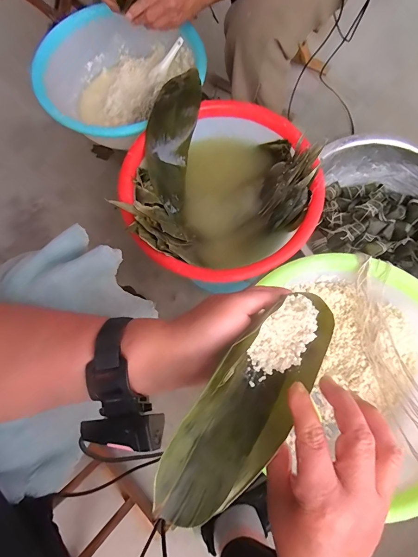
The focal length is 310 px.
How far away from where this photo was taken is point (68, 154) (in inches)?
40.95

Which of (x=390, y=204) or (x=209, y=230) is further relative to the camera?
(x=390, y=204)

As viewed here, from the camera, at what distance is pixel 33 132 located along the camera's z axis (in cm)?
106.9

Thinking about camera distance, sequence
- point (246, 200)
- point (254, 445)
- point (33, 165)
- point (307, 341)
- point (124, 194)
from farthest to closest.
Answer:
point (33, 165)
point (246, 200)
point (124, 194)
point (307, 341)
point (254, 445)

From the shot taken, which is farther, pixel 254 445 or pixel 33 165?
pixel 33 165

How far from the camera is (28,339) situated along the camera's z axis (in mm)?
264

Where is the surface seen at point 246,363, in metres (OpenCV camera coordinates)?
(0.036, 0.080, 0.291)

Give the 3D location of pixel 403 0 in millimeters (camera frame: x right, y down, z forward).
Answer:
(574, -822, 905)

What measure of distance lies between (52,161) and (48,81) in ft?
1.13

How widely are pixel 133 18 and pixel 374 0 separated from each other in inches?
30.29

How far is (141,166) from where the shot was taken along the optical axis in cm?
58.4

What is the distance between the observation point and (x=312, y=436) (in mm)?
218

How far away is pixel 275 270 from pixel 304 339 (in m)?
0.22

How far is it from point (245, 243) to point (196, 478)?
43.7 centimetres

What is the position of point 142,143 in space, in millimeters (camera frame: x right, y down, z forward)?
(-126, -258, 586)

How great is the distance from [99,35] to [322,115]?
0.68 m

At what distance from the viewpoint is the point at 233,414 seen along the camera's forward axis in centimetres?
26.1

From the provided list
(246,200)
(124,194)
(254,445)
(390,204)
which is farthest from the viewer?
(390,204)

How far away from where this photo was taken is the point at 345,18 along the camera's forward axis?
73.6 centimetres

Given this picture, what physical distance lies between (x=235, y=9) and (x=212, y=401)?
62.9cm

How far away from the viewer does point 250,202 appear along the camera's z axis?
608 millimetres

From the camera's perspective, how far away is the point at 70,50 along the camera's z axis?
708 mm

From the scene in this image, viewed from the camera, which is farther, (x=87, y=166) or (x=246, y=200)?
(x=87, y=166)
